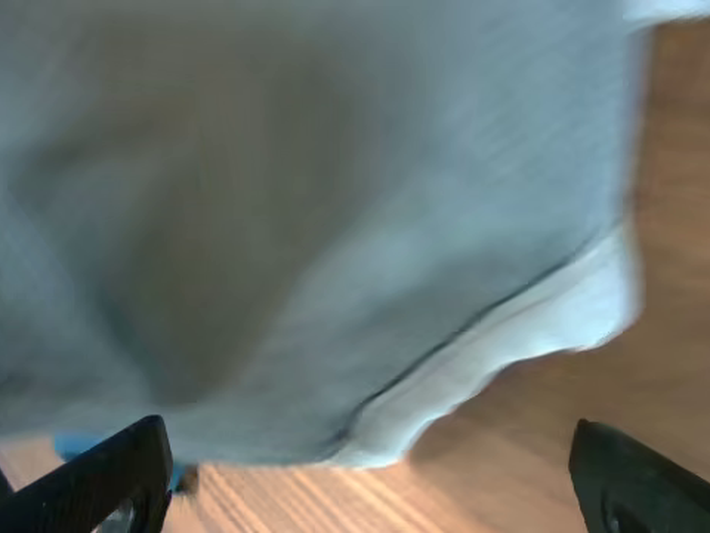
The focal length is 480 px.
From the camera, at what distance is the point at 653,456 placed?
2.86 inches

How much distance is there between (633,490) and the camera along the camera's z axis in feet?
0.235

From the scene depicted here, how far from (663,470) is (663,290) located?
10.8 centimetres

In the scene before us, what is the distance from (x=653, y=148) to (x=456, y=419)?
5.05 inches

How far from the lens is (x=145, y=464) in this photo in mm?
85

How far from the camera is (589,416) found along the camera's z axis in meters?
0.170

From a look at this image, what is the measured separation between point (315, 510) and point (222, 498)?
3.05 inches

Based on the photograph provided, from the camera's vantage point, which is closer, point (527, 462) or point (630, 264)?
point (630, 264)

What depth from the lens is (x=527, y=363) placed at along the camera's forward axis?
18.3 cm

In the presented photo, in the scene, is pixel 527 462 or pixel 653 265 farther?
pixel 527 462

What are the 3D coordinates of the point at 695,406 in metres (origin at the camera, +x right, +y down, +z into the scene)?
(0.112, 0.046, 0.150)

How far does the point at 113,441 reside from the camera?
0.264ft

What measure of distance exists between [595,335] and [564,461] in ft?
0.164

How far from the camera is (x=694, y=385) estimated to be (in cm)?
15.0

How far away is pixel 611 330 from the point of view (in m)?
0.163

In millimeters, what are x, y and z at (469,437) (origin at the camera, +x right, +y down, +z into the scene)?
(48, 71, 198)

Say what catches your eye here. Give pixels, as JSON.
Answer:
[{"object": "pale hem", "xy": [505, 333]}]

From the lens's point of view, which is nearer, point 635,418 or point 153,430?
point 153,430
